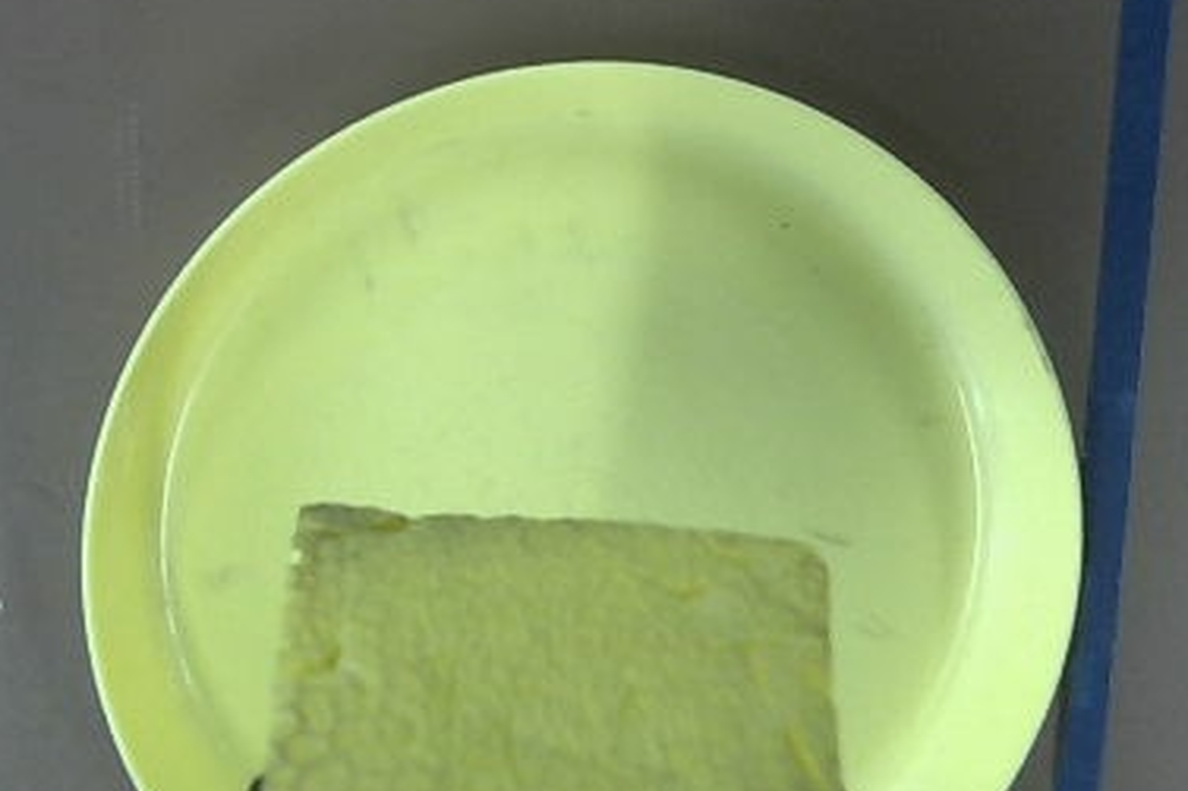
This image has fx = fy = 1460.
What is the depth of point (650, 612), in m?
0.15
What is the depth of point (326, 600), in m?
0.15
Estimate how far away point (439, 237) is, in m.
0.27
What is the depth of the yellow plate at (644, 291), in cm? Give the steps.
Physical size ≈ 18.2 cm
Edge pixels: (96, 463), (1076, 481)
Size in the image = √((1076 - 96)² + (481 - 463)²) = 980 px
Distance = focal length · physical size / size in the image = 1460 · 18.2 / 980 = 27.1 cm
